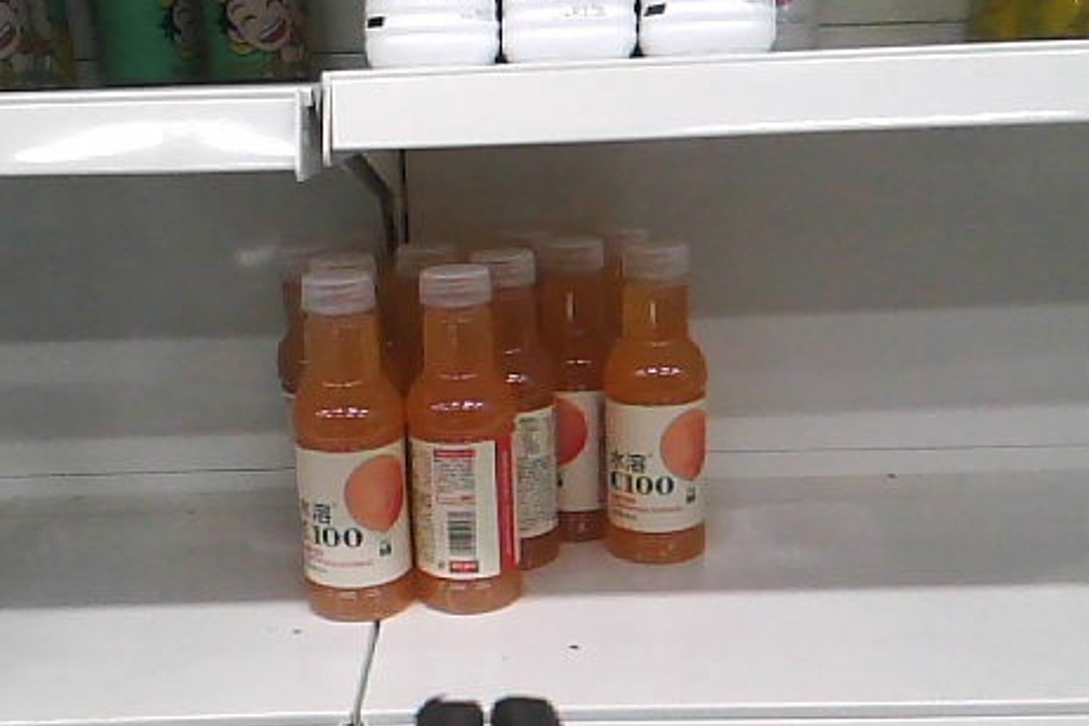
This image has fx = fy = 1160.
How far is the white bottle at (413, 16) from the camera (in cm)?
53.5
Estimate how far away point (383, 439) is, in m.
0.643
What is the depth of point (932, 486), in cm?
84.7
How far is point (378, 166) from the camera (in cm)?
81.1
